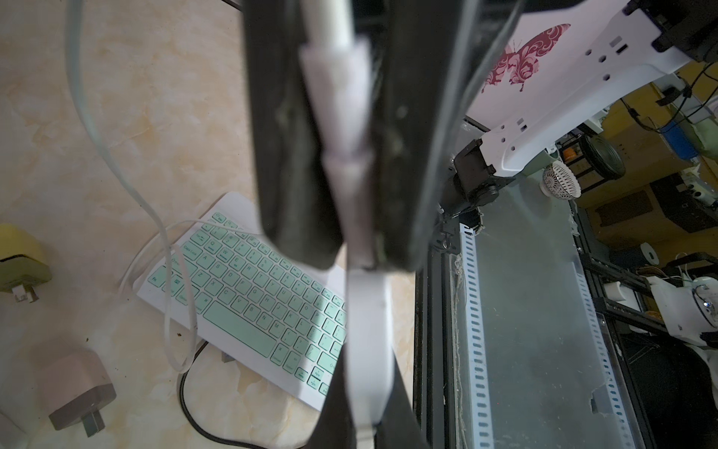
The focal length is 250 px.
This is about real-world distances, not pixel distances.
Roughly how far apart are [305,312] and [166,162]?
258 millimetres

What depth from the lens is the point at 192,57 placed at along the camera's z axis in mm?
408

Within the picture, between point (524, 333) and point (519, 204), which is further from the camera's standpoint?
point (519, 204)

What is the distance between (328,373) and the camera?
0.302m

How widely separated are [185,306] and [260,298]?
2.96 inches

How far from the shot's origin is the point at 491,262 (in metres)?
0.513

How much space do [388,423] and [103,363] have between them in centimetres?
31.6

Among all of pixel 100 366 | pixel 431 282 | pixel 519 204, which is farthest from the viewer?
pixel 519 204

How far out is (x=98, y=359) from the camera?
0.230 metres

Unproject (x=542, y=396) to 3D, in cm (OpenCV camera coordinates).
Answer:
(31.3, 29.4, 43.4)

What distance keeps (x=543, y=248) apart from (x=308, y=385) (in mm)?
612

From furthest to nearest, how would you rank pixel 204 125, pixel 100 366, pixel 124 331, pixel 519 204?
pixel 519 204 → pixel 204 125 → pixel 124 331 → pixel 100 366

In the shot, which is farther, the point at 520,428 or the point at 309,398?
the point at 520,428

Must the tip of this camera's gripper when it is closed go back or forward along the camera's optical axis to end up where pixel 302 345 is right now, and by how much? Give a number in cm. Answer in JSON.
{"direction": "forward", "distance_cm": 20.7}

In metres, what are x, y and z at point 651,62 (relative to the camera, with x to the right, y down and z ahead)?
(0.261, -0.129, 0.226)

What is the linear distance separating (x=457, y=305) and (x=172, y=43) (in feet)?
2.033

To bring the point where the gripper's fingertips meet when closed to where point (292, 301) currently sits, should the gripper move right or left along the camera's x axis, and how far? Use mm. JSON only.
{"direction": "left", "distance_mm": 88}

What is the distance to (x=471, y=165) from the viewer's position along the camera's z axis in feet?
1.322

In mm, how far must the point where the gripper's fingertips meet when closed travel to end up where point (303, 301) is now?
247

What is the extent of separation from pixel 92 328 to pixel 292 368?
0.642ft

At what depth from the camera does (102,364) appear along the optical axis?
0.234 m

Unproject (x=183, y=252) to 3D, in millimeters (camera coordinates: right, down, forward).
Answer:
(-206, 40, 290)

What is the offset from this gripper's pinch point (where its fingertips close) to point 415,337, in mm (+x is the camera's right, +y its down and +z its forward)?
(83, 126, 293)

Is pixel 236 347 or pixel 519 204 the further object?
pixel 519 204

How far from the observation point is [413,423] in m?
0.060

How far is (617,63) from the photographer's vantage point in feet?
0.793

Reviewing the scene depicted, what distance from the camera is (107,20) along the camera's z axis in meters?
0.372
